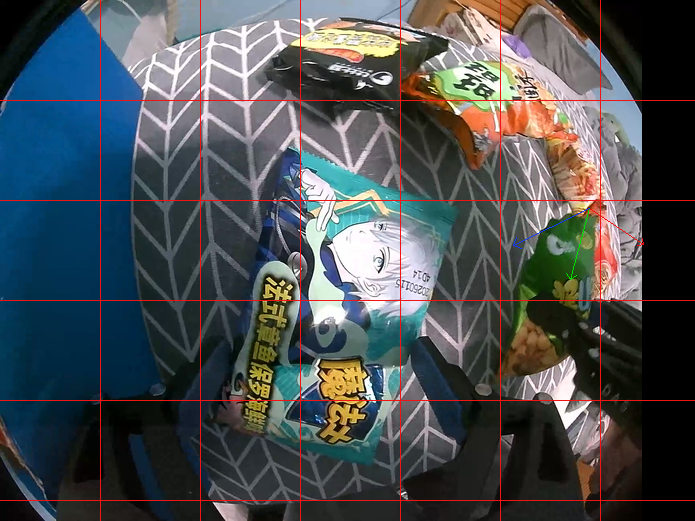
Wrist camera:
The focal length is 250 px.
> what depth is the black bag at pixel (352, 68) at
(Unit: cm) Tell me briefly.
Roughly 9cm.
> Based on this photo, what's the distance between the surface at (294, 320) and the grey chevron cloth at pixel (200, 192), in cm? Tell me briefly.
About 9cm apart.
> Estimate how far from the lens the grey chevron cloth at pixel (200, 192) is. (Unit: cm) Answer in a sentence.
It's 12cm away.
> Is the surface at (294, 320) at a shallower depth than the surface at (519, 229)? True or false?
True.
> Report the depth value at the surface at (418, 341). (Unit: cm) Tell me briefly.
11cm from the camera.
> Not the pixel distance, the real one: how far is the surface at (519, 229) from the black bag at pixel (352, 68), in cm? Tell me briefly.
Close to 16cm.
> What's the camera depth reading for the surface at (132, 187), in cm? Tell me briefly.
About 12cm.
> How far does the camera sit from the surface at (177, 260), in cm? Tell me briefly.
Close to 12cm.
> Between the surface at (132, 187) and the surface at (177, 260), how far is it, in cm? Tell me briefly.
Somewhere around 6cm.
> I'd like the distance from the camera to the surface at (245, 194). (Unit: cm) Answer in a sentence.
I'd say 12cm.
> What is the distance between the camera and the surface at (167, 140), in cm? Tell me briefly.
Estimated at 12cm.
